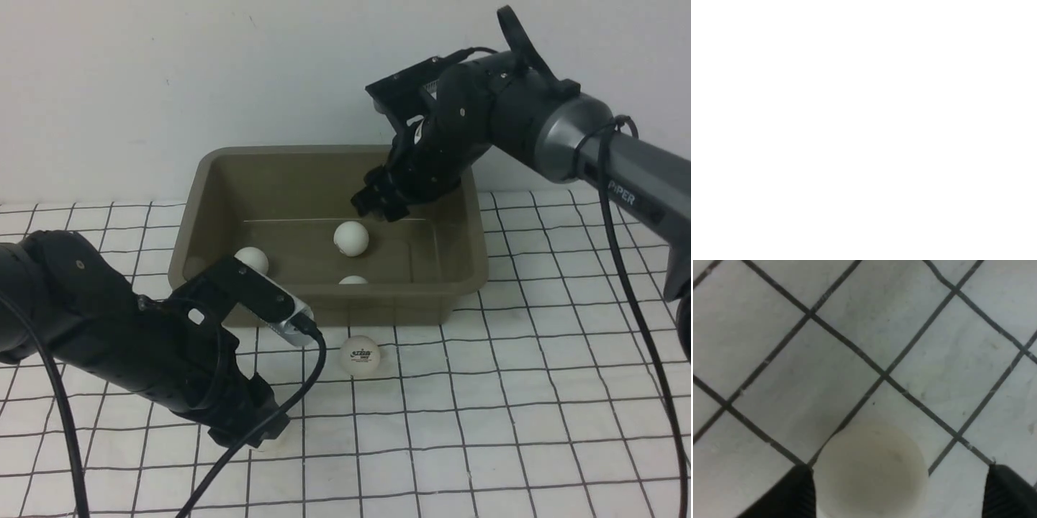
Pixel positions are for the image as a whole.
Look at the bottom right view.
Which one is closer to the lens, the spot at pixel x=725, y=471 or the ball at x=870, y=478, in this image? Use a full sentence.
Between the ball at x=870, y=478 and the spot at pixel x=725, y=471, the nearer to the camera turns out to be the ball at x=870, y=478.
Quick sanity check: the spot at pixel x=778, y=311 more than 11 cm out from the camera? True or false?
True
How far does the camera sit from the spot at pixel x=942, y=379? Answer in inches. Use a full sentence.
Relative to the camera, the spot at pixel x=942, y=379 sits at a depth of 6.9 in.
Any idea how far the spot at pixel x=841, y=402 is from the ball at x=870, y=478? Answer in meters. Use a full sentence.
The direct distance between the spot at pixel x=841, y=402 and the ball at x=870, y=478 works out to 0.045 m.
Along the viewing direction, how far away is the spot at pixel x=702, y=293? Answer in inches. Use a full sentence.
In this image, the depth of the spot at pixel x=702, y=293 is roughly 6.7 in.
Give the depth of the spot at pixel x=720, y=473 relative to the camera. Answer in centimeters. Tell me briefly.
The depth of the spot at pixel x=720, y=473 is 16.4 cm.
